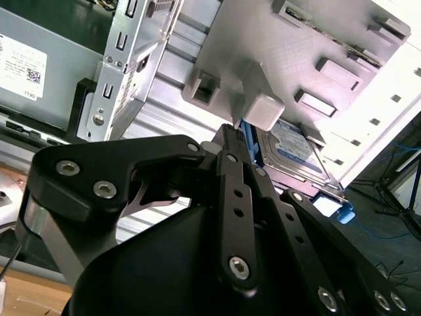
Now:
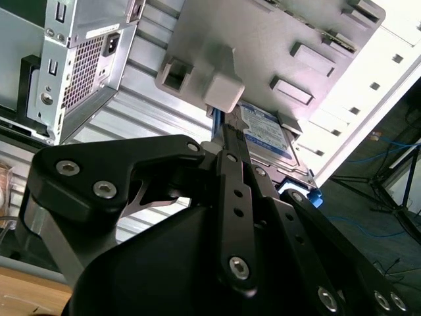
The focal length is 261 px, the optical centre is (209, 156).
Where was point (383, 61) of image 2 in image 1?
[405, 74]
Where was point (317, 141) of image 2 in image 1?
[337, 151]
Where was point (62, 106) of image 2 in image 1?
[111, 126]
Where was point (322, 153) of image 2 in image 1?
[342, 162]
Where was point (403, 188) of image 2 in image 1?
[409, 191]
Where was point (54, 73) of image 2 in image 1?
[108, 96]
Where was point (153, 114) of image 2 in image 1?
[178, 124]
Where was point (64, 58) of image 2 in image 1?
[120, 83]
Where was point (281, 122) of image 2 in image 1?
[305, 134]
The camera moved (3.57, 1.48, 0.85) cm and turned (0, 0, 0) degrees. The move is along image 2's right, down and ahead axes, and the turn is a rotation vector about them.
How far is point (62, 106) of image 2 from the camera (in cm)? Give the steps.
Same point in image 1: (111, 126)
Lens distortion: small
Corrected for the turn = (111, 126) rotated by (0, 0, 0) degrees = (111, 126)
Disparity in x = 111 − 62 = 49 px
Pixels from centre = 111 − 209 = -98 px
Depth = (focal length × move right − pixels from centre × move ahead) / disparity = (261 × 3.57 − (-98) × 0.85) / 49 = (931.77 − (-83.3)) / 49 = 1015.07 / 49 = 20.7 cm
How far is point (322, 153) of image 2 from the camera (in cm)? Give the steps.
Same point in image 1: (342, 162)
Lens distortion: small
Corrected for the turn = (342, 162) rotated by (0, 0, 0) degrees = (342, 162)
Disparity in x = 342 − 322 = 20 px
Pixels from centre = 342 − 209 = 133 px
Depth = (focal length × move right − pixels from centre × move ahead) / disparity = (261 × 3.57 − 133 × 0.85) / 20 = (931.77 − 113.05) / 20 = 818.72 / 20 = 40.9 cm
